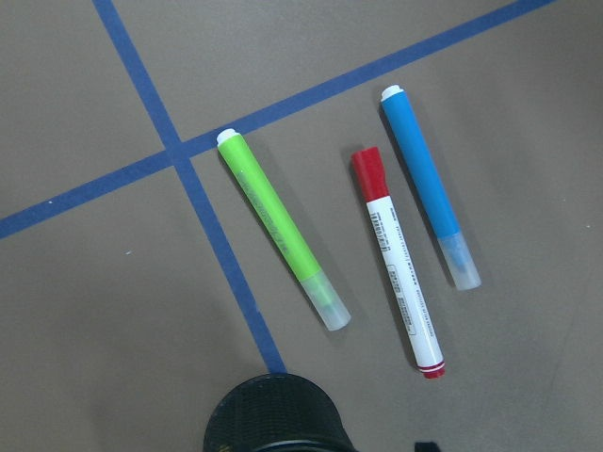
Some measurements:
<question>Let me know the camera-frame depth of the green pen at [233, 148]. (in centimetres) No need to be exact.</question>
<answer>Somewhere near 25 cm.</answer>
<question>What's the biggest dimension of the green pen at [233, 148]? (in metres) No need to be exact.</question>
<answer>Somewhere around 0.13 m.</answer>
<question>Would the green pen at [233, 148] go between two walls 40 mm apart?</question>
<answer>yes</answer>
